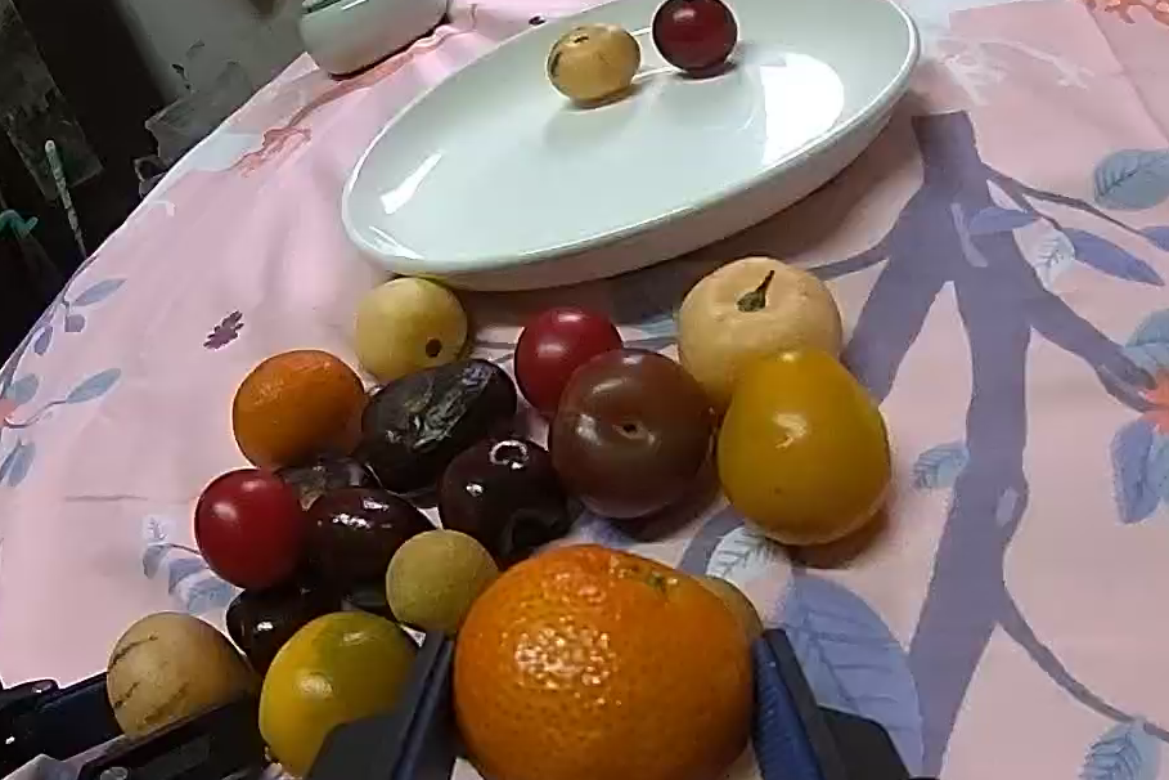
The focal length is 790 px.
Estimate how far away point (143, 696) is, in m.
0.16
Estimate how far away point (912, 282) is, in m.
0.22
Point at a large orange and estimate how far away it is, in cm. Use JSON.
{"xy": [603, 694], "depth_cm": 10.0}
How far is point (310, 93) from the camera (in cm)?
64.0
